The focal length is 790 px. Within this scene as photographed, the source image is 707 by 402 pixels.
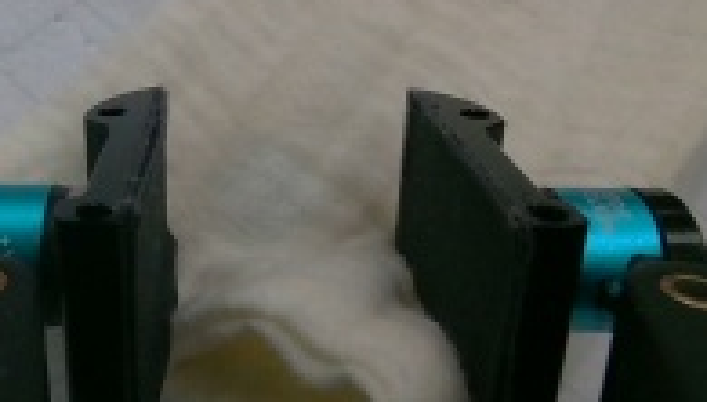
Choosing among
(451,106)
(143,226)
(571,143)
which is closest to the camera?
(143,226)

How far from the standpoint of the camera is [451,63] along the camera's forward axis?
0.423 ft

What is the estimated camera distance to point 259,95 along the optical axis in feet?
0.374

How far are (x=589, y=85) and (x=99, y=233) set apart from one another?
89 mm

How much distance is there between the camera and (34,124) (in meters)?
0.107

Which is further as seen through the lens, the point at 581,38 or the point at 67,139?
the point at 581,38

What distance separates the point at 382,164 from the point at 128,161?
43 mm

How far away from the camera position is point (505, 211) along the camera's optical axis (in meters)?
0.077

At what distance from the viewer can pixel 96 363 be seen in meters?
0.073

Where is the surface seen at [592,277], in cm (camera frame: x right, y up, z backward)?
(2.3, -0.7, -8.4)

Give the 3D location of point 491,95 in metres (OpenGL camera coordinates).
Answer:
(0.021, 0.016, -0.125)

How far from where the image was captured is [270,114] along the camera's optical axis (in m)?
0.112

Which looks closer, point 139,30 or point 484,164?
point 484,164

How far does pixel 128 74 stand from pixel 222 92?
14mm

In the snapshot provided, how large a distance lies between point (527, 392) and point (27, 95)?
0.087 metres

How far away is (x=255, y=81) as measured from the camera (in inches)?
4.55

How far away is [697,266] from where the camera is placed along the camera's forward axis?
0.080m

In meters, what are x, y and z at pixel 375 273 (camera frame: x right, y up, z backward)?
(0.002, -0.008, -0.098)

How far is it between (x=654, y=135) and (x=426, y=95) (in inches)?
1.72

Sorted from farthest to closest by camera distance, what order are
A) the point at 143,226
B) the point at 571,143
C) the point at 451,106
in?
the point at 571,143
the point at 451,106
the point at 143,226

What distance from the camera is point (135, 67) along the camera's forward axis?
0.112 metres

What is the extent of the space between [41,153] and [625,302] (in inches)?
2.73
